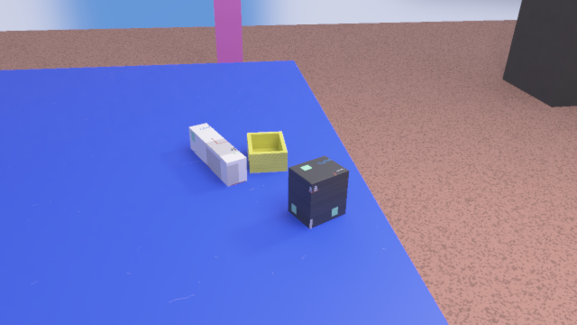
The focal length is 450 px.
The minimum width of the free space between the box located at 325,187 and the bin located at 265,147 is 0.101m.
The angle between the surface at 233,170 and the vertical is 0°.
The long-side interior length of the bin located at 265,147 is 0.072m.
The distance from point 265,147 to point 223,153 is 0.124m.
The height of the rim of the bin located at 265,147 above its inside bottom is 0.030m.
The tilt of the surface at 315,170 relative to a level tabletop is 0°.
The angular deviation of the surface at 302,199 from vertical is 0°.
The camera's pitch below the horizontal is 29°.
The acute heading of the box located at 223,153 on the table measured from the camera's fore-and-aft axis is 33°.
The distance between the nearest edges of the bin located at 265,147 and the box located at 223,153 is 0.017m.
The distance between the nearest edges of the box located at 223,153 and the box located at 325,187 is 0.110m.
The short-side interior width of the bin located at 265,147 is 0.052m.
